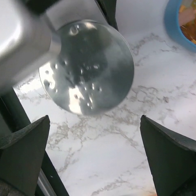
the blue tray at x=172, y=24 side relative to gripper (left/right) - Right
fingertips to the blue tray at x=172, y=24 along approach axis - 4.3 inches
